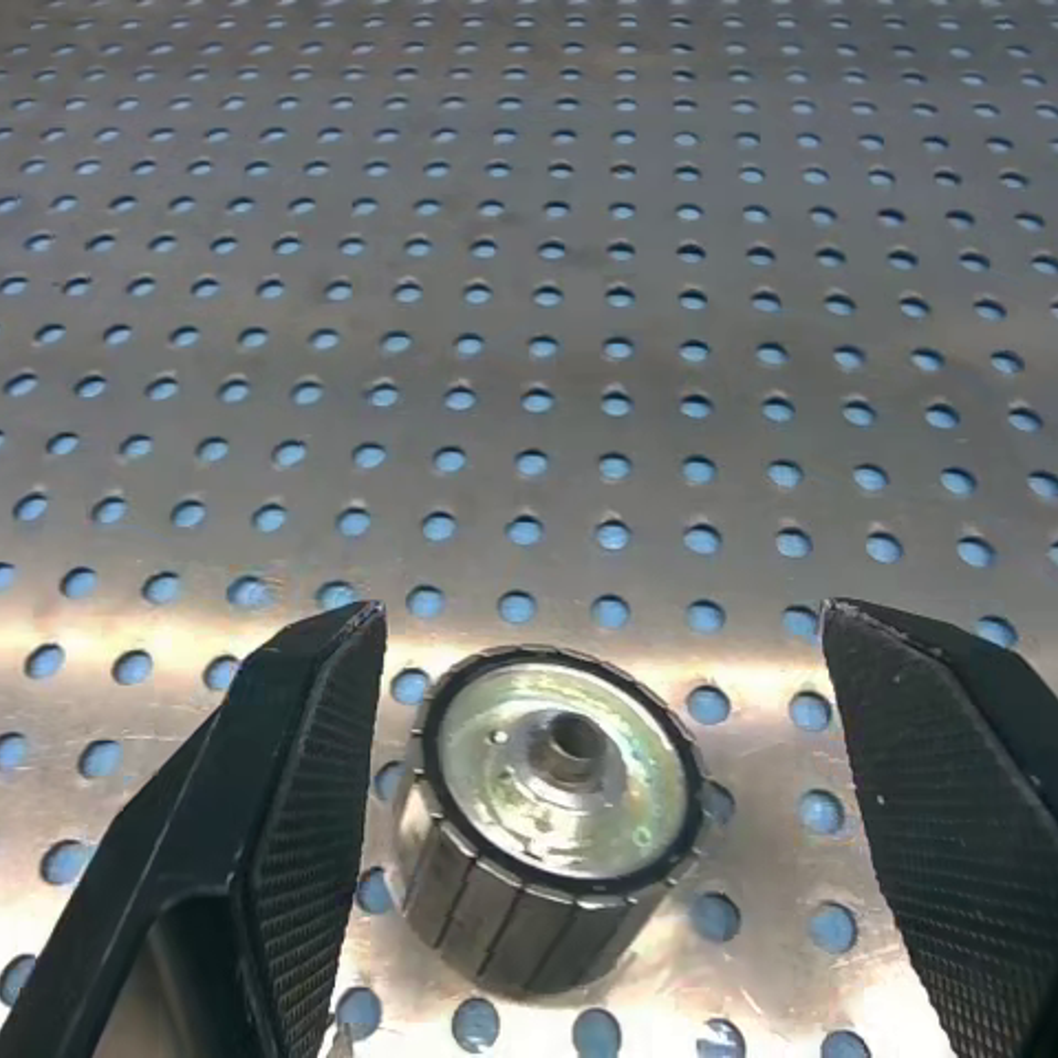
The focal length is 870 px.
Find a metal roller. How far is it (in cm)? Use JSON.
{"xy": [547, 805], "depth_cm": 10.5}
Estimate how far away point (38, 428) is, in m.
0.179
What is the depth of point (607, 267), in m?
0.205
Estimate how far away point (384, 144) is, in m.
0.238
